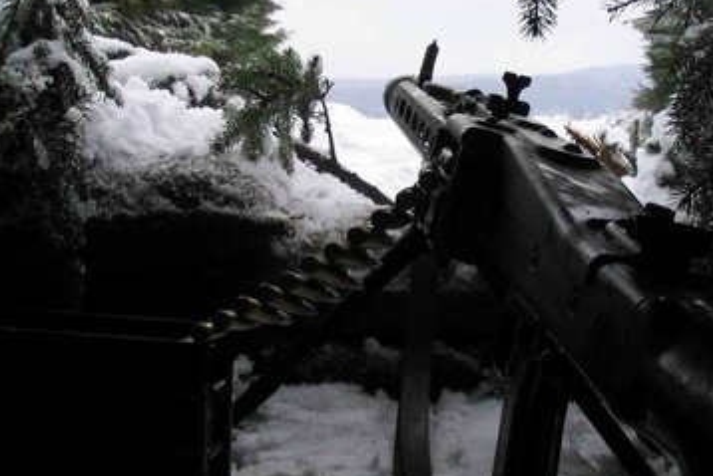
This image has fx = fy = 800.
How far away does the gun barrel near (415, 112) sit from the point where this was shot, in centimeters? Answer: 104.4 centimeters.
